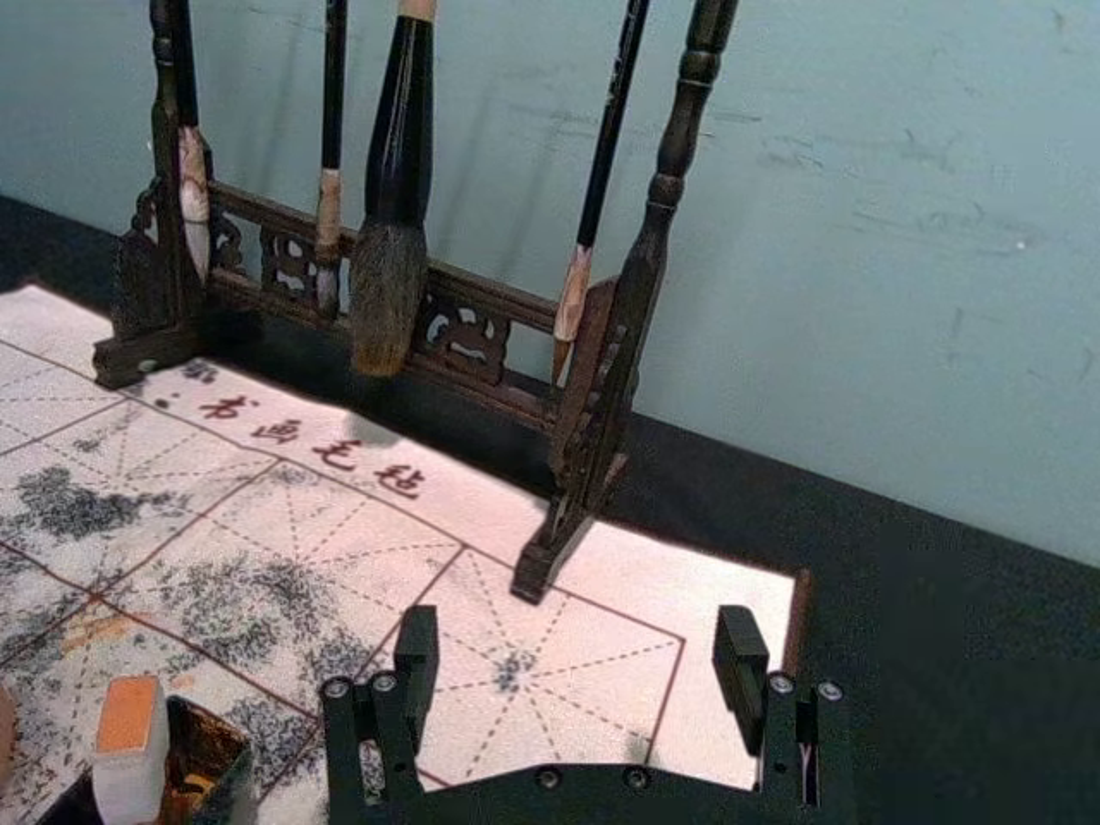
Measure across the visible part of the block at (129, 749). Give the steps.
Real size: about 1.4 cm
Edge pixels: (95, 746), (165, 754)
Apparent size = sqrt((165 - 95)^2 + (754 - 746)^2) = 70 px
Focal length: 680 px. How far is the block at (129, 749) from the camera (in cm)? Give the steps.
Distance = focal length * real size / apparent size = 680 * 1.4 / 70 = 13.6 cm
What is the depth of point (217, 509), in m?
0.288
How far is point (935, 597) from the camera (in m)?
0.318
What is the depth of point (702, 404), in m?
0.409
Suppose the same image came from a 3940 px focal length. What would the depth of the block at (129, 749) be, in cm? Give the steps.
Distance = focal length * real size / apparent size = 3940 * 1.4 / 70 = 78.8 cm
